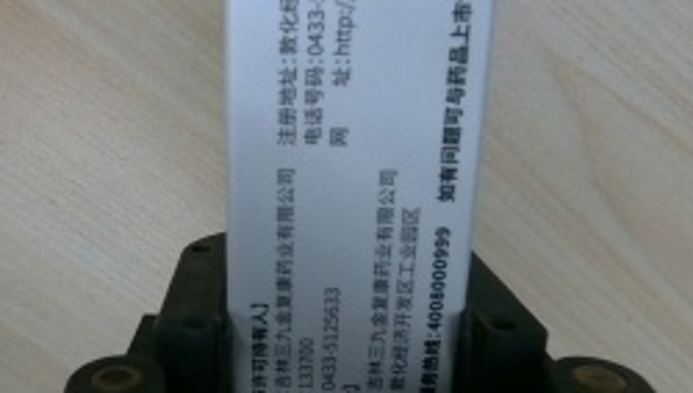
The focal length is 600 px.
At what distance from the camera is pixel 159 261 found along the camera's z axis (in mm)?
164

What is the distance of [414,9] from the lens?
7.5 centimetres

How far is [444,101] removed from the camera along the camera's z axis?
77mm

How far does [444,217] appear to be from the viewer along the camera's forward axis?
8.0cm

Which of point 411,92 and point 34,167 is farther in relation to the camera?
point 34,167

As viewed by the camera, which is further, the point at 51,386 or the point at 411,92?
the point at 51,386

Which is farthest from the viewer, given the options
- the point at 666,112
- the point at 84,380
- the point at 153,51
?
the point at 666,112

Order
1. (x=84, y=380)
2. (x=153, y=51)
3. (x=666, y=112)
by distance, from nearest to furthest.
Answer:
(x=84, y=380)
(x=153, y=51)
(x=666, y=112)

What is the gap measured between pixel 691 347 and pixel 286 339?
0.16m

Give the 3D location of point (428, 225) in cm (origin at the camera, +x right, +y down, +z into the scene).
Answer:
(1.0, 0.4, 7.9)

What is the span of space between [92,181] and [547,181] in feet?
0.41

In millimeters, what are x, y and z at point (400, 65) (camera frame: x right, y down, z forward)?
(6, -16, 76)

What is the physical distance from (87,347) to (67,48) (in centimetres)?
8.5

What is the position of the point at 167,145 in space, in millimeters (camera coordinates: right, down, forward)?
(-48, -14, 158)

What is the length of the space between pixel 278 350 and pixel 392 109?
0.113ft

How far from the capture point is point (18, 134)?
0.501 feet

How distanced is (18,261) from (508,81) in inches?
5.64

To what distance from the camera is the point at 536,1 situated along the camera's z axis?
0.16 m

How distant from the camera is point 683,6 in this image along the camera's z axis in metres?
0.17

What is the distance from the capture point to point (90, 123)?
0.507 ft

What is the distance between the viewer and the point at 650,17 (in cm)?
16.8

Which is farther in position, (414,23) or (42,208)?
(42,208)
